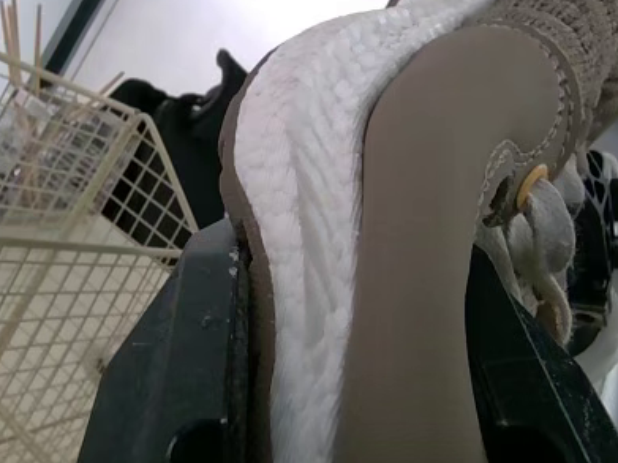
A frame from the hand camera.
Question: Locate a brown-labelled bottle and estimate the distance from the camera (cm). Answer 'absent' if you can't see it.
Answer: absent

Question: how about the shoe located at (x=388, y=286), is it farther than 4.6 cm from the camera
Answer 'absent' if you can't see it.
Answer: yes

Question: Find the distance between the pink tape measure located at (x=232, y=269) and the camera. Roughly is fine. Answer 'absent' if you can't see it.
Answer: absent

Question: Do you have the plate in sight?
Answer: no

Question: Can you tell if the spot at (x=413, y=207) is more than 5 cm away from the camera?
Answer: yes

